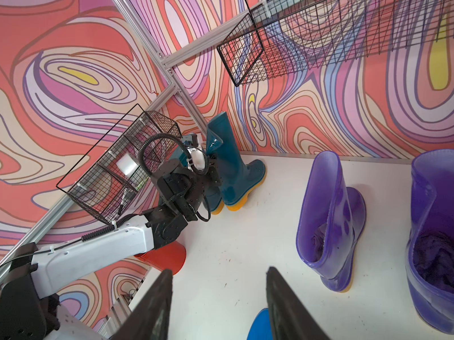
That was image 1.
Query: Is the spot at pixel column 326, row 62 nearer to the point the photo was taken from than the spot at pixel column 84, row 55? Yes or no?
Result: yes
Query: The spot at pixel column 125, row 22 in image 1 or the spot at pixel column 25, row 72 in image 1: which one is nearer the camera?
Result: The spot at pixel column 125, row 22 in image 1 and the spot at pixel column 25, row 72 in image 1 differ in depth, and the closer of them is the spot at pixel column 25, row 72 in image 1.
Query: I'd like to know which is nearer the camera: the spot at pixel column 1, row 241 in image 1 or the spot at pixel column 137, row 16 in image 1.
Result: Measured from the camera, the closer of the spot at pixel column 1, row 241 in image 1 and the spot at pixel column 137, row 16 in image 1 is the spot at pixel column 1, row 241 in image 1.
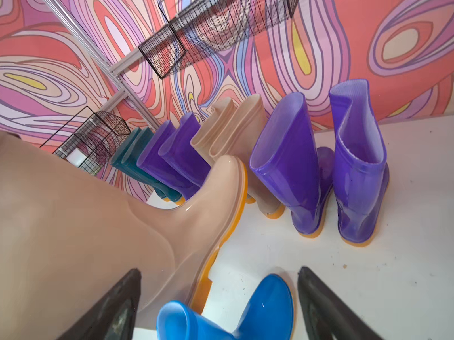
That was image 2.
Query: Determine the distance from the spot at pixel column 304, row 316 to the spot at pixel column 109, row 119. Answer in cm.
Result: Straight-line distance, the spot at pixel column 304, row 316 to the spot at pixel column 109, row 119: 94.1 cm.
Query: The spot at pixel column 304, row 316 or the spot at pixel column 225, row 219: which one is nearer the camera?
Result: Out of the spot at pixel column 304, row 316 and the spot at pixel column 225, row 219, closest to the camera is the spot at pixel column 304, row 316.
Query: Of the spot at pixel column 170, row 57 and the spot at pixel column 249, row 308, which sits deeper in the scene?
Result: Between the spot at pixel column 170, row 57 and the spot at pixel column 249, row 308, the greater distance from the camera belongs to the spot at pixel column 170, row 57.
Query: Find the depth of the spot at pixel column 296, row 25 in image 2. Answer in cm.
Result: Looking through the camera, the spot at pixel column 296, row 25 in image 2 is about 49.0 cm away.
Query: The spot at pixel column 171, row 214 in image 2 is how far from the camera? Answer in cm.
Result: The distance from the camera to the spot at pixel column 171, row 214 in image 2 is 25.6 cm.
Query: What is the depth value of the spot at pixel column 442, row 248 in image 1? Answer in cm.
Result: The distance from the camera to the spot at pixel column 442, row 248 in image 1 is 29.1 cm.
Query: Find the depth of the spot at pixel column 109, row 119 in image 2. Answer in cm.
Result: The camera depth at the spot at pixel column 109, row 119 in image 2 is 80.7 cm.
